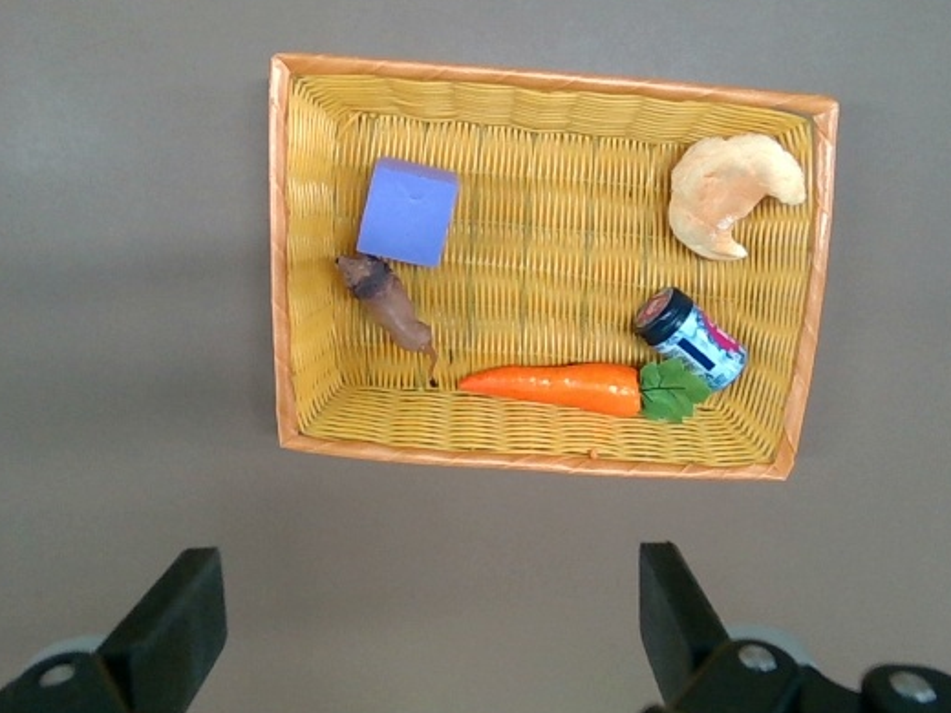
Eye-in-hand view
1. What is the distance that the fingertips are from the yellow basket at column 280, row 260?
[a] 150.2 cm [b] 73.8 cm [c] 305.4 cm [d] 36.3 cm
[d]
